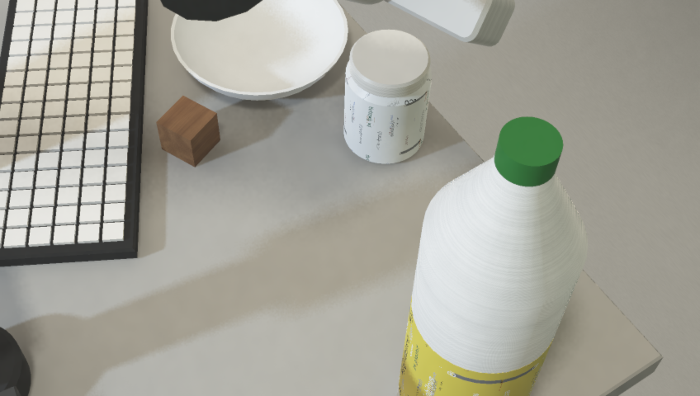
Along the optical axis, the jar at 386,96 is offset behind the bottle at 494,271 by 28.0 centimetres.
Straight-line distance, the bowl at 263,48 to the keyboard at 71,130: 19.5 centimetres.
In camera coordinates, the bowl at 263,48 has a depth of 90.8 centimetres.
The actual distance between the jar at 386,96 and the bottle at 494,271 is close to 30.7 centimetres.
